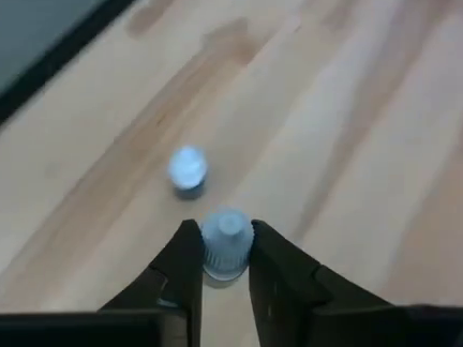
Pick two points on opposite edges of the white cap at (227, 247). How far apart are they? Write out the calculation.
Physical size ≈ 2.1 cm
Endpoints: (227, 209), (227, 280)
Size in the image = 280 − 209 = 71 px
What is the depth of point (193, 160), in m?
0.17
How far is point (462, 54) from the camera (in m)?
0.24
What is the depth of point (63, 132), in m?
0.22
